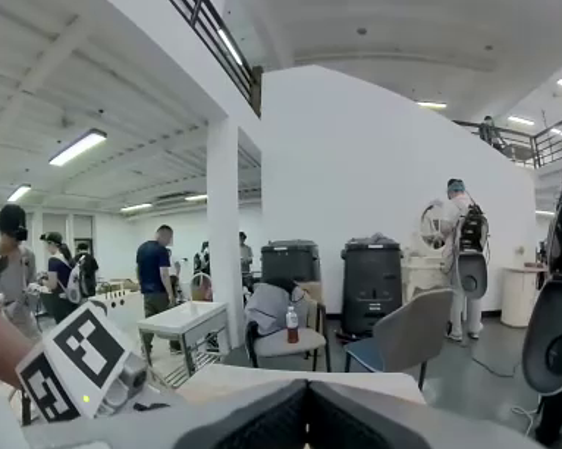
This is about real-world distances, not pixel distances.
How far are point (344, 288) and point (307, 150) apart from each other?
1806 millimetres

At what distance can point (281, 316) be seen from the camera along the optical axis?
4.870 feet

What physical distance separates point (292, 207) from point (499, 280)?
3.042 metres

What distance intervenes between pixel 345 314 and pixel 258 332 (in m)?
1.069

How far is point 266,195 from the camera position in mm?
2941

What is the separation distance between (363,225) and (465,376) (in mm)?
1952

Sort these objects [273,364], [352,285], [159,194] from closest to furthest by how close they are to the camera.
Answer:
1. [273,364]
2. [352,285]
3. [159,194]

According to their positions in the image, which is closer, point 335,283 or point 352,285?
point 352,285

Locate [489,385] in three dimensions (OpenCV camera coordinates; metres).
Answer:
(1.538, 1.114, 0.930)

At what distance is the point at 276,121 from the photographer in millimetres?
3023

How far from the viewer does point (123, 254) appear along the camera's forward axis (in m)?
5.122

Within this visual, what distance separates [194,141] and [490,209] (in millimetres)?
3965

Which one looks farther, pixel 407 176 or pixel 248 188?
pixel 248 188

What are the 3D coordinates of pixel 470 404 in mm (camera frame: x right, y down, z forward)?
(1232, 1117, 825)

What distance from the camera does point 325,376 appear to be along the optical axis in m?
0.505

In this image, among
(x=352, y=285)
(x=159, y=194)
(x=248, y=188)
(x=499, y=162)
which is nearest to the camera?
(x=352, y=285)

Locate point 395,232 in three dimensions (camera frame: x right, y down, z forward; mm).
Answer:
(1408, 61, 2542)

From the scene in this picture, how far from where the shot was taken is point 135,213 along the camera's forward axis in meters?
5.170

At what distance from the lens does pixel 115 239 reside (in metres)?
5.065

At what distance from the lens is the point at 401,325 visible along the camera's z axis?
0.731 m

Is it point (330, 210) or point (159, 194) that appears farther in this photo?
point (159, 194)

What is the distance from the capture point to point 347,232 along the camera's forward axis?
104.90 inches

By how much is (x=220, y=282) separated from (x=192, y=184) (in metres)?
3.112
